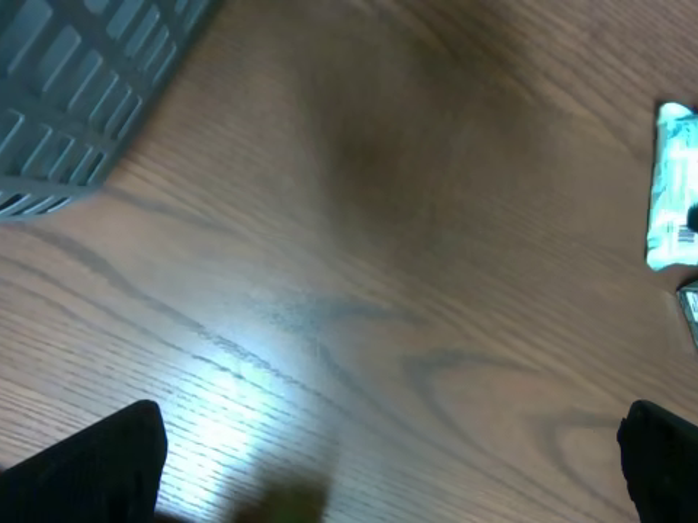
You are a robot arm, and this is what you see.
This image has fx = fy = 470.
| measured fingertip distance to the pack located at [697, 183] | 0.361 meters |
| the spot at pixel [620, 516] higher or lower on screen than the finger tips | lower |
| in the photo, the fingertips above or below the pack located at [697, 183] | below |
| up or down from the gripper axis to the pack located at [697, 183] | down |
